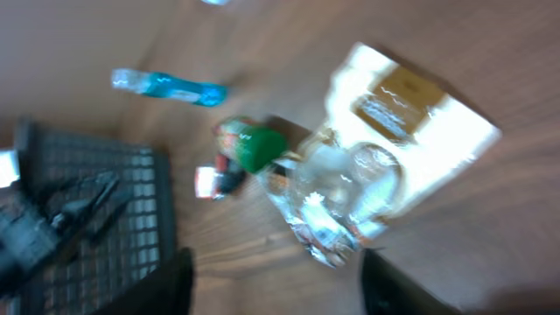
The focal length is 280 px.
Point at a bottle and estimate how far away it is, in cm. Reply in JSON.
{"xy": [154, 84], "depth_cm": 45.5}
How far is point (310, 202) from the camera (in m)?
0.336
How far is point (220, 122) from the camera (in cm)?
53.6
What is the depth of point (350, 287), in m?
0.325
